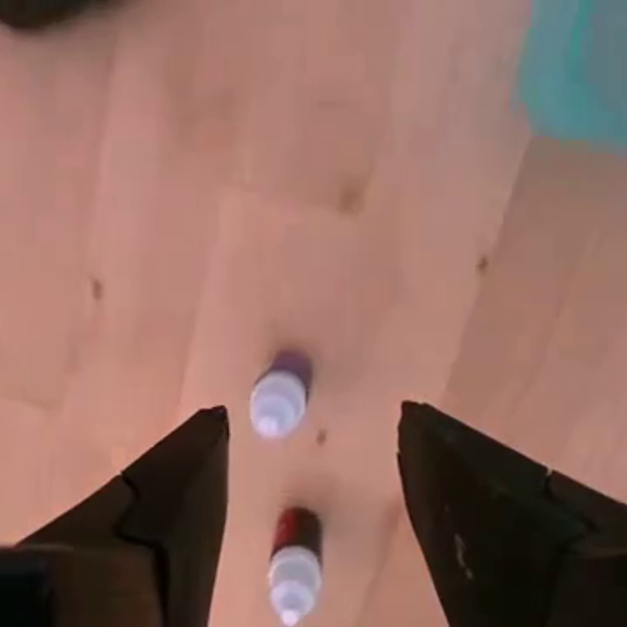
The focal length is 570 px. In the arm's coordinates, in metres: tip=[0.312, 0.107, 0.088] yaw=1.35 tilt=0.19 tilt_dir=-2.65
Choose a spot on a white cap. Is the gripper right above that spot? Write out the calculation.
White cap: at (280, 390)
Where the gripper would land: (318, 315)
Error right in the image ≈ -0.012 m
Error up in the image ≈ -0.023 m
Image right, in the arm's axes = (cos(yaw), sin(yaw)) = (cos(1.35), sin(1.35)) = (0.219, 0.976)
Image up, in the arm's axes = (-sin(yaw), cos(yaw)) = (-0.976, 0.219)
Move = error right × image right + error up × image up = -0.012 × (0.219, 0.976) + (-0.023) × (-0.976, 0.219) = (0.020, -0.017) m
Target = tip + move = (0.312, 0.107) + (0.020, -0.017) = (0.332, 0.090) m
Length of the move = √(0.020² + (-0.017)²) = 0.026 m
Lined up (within 0.02 m)? 0.026 ≥ 0.02, so no
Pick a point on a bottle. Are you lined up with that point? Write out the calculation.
Bottle: at (296, 552)
Where the gripper would land: (318, 315)
Error right in the image ≈ -0.006 m
Error up in the image ≈ -0.085 m
Image right, in the arm's axes = (cos(yaw), sin(yaw)) = (cos(1.35), sin(1.35)) = (0.219, 0.976)
Image up, in the arm's axes = (-sin(yaw), cos(yaw)) = (-0.976, 0.219)
Move = error right × image right + error up × image up = -0.006 × (0.219, 0.976) + (-0.085) × (-0.976, 0.219) = (0.082, -0.024) m
Target = tip + move = (0.312, 0.107) + (0.082, -0.024) = (0.394, 0.083) m
Length of the move = √(0.082² + (-0.024)²) = 0.085 m
Lined up (within 0.02 m)? 0.085 ≥ 0.02, so no
